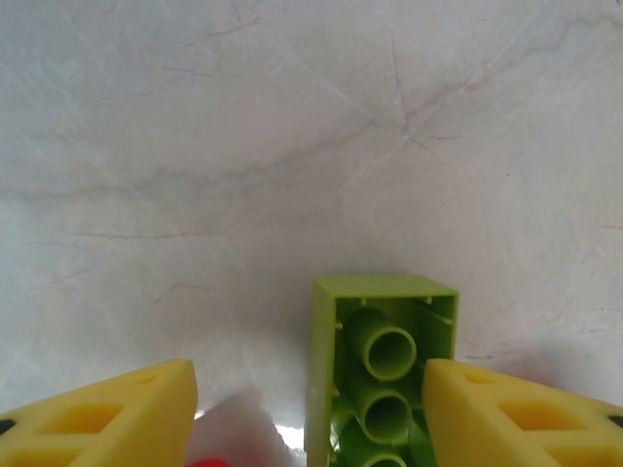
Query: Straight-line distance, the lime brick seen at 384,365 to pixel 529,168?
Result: About 7.1 cm.
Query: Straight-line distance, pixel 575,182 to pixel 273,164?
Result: About 8.9 cm.
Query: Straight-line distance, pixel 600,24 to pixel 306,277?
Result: About 11.0 cm.
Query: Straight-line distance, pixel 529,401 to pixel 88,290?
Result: About 11.2 cm.
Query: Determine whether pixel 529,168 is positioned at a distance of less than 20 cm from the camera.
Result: Yes.
